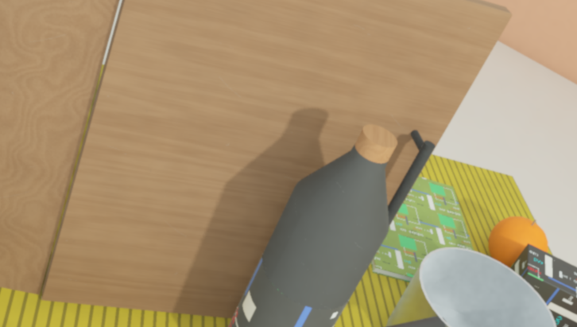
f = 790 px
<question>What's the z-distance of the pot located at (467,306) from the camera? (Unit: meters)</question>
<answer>0.990</answer>
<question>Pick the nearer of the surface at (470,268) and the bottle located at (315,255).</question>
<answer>bottle located at (315,255)</answer>
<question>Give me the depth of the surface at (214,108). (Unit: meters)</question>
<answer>0.675</answer>
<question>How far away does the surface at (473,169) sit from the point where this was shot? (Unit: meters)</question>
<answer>1.325</answer>
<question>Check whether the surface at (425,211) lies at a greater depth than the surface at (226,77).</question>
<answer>Yes.</answer>
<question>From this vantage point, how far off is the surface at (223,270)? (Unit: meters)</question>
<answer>0.800</answer>
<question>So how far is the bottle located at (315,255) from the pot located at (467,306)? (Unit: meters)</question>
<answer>0.411</answer>
